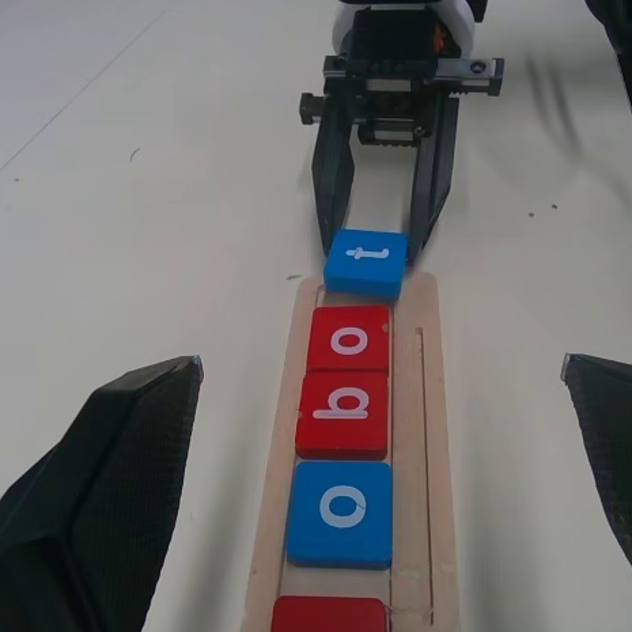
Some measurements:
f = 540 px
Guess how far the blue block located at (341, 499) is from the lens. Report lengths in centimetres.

15.2

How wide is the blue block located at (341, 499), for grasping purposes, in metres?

0.029

